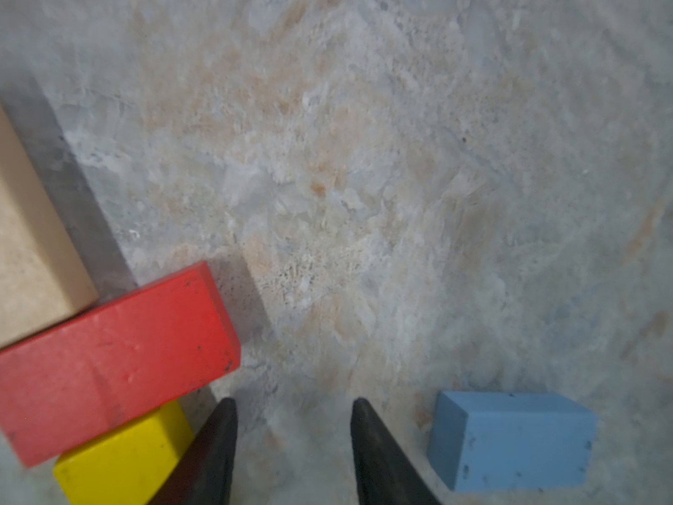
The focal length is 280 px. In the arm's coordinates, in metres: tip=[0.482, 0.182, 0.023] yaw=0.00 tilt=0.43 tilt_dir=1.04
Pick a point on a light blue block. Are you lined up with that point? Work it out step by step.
Light blue block: at (511, 440)
Where the gripper would land: (294, 401)
Error right in the image ≈ 0.079 m
Error up in the image ≈ -0.014 m
Image right, in the arm's axes = (cos(yaw), sin(yaw)) = (cos(0.00), sin(0.00)) = (1.000, 0.000)
Image up, in the arm's axes = (-sin(yaw), cos(yaw)) = (0.000, 1.000)
Move = error right * image right + error up * image up = 0.079 * (1.000, 0.000) + (-0.014) * (0.000, 1.000) = (0.079, -0.014) m
Goal = tip + move = (0.482, 0.182) + (0.079, -0.014) = (0.561, 0.168) m
Distance to move = sqrt(0.079^2 + (-0.014)^2) = 0.080 m
Lined up (within 0.02 m)? 0.080 >= 0.02, so no
